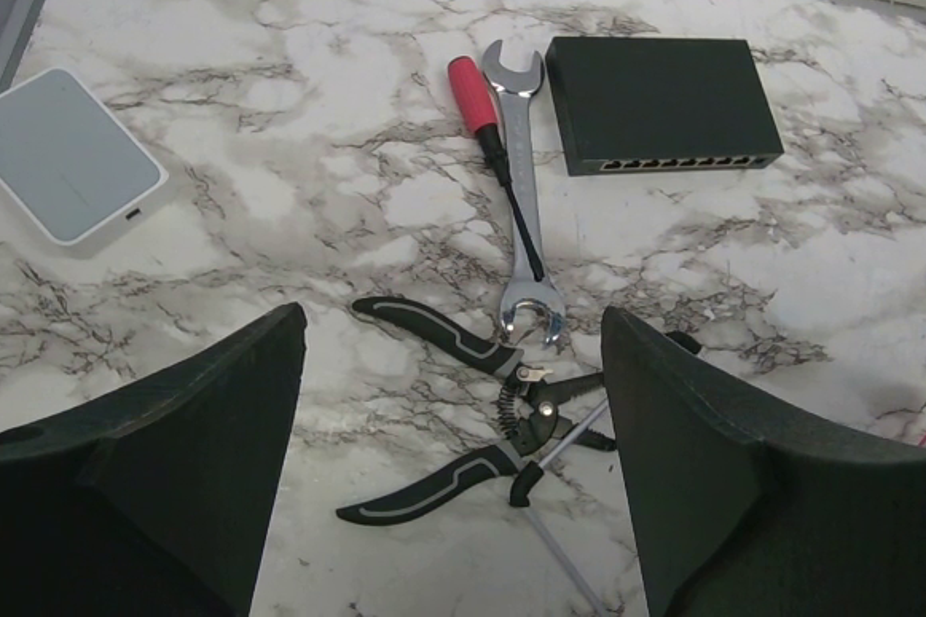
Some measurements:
how far to the wrench from the fingertips
A. 551 mm
B. 323 mm
Answer: B. 323 mm
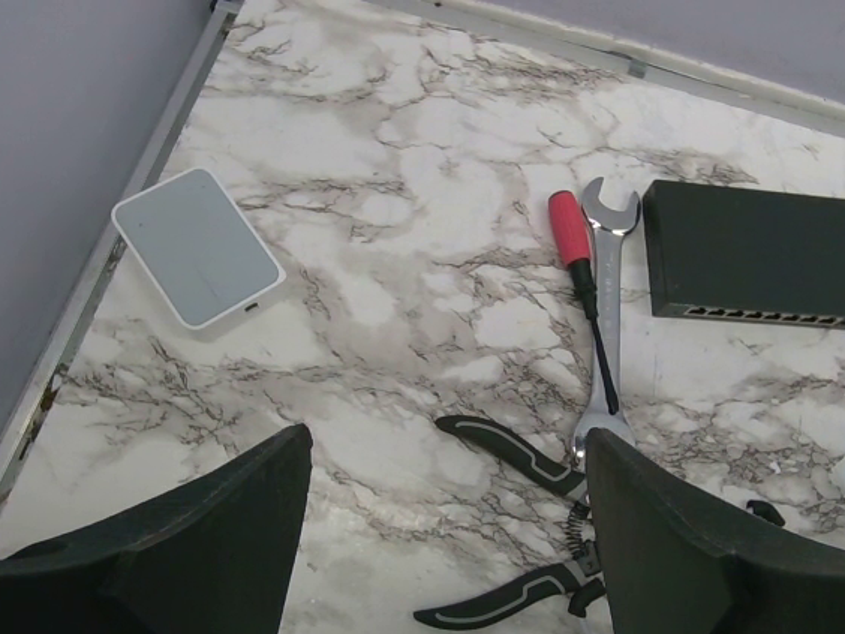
how far to the wrench from the fingertips
A. 766 mm
B. 215 mm
C. 328 mm
D. 501 mm
Answer: C. 328 mm
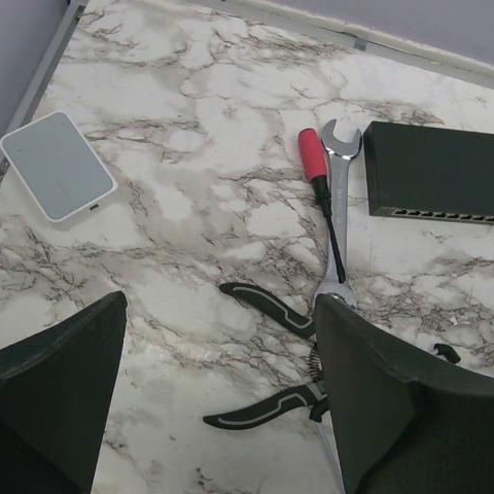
how far to the black box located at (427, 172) from the fingertips
A. 207 mm
B. 124 mm
C. 348 mm
Answer: C. 348 mm
